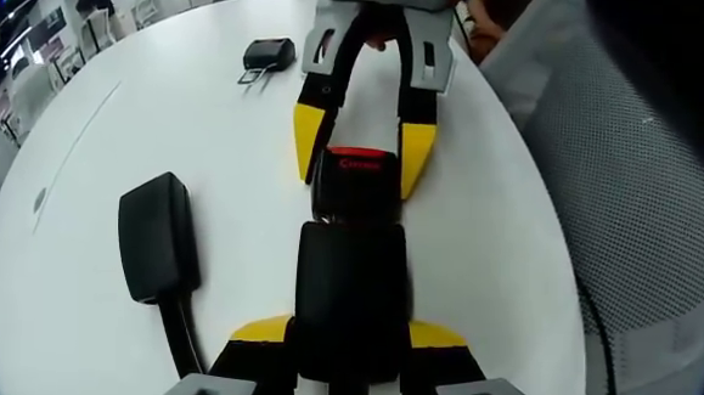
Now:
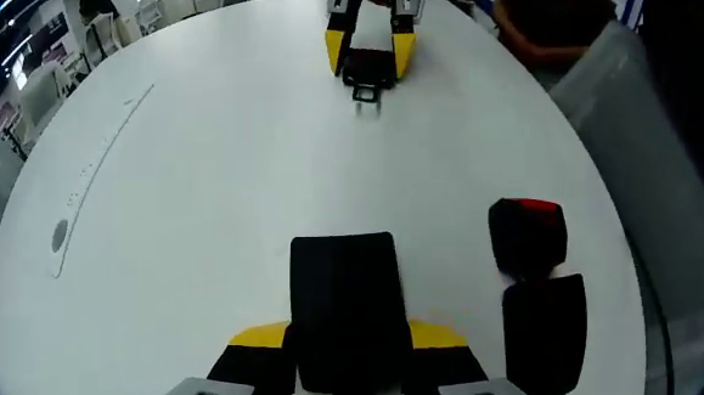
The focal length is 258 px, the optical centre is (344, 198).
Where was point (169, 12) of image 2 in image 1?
[165, 7]
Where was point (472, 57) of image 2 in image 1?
hidden
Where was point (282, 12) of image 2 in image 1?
[239, 10]
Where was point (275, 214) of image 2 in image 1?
[163, 166]
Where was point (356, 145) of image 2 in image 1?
[235, 113]
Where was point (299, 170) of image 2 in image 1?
[188, 134]
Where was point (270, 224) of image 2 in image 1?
[158, 173]
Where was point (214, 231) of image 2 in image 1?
[126, 180]
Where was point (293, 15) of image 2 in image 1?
[247, 12]
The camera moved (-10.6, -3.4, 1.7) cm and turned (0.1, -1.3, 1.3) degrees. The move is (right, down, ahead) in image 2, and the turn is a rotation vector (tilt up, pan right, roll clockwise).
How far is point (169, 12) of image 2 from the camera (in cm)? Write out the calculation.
In image 1: (165, 7)
Lens distortion: too large to triangulate
Estimated depth ≈ 243.6 cm
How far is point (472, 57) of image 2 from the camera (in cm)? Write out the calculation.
In image 1: hidden, so can't triangulate
Estimated depth ≈ 28.9 cm
